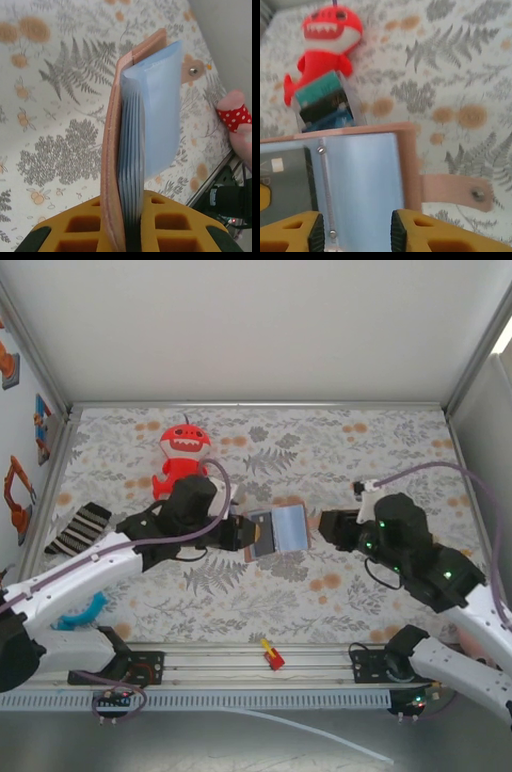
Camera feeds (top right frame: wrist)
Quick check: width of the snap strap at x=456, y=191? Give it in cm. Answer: roughly 2.0 cm
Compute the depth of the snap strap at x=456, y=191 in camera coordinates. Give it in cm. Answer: It's 19.0 cm away.
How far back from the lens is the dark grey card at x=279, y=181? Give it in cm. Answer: It's about 22.0 cm away.
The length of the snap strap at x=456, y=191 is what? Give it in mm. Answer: Approximately 47 mm.
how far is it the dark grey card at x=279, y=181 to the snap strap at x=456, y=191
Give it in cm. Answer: Roughly 13.5 cm.
